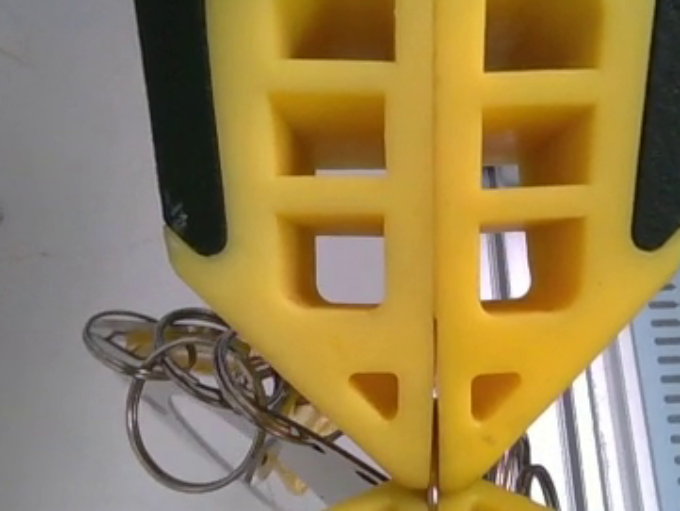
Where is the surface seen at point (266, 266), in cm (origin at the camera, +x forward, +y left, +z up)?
(7.3, 0.7, -0.1)

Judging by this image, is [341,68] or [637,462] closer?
[341,68]

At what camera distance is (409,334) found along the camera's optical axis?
0.245ft

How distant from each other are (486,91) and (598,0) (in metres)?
0.013

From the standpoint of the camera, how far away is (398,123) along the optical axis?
6.8 centimetres

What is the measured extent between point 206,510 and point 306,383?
0.329 meters

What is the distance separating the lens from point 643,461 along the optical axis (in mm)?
389

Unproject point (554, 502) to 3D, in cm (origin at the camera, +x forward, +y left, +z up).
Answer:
(38.0, -11.2, -12.9)

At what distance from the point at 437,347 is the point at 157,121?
0.035 metres

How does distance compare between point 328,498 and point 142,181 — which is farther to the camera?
point 142,181

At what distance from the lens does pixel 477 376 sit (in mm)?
79

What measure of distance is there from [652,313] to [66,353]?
1.068 ft

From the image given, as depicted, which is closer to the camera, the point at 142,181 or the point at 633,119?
the point at 633,119

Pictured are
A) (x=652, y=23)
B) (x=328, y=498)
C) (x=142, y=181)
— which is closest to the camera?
(x=652, y=23)

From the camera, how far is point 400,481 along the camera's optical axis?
0.270 ft

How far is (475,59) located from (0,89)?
17.98 inches

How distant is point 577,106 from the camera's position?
67mm

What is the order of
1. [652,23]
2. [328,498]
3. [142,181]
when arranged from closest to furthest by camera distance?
[652,23] < [328,498] < [142,181]

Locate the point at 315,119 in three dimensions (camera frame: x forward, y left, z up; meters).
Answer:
(0.073, 0.002, 0.013)

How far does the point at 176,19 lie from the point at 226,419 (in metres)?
0.348

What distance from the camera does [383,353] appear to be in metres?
0.076

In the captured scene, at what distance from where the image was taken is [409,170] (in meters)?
0.069

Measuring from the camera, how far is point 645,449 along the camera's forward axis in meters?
0.391
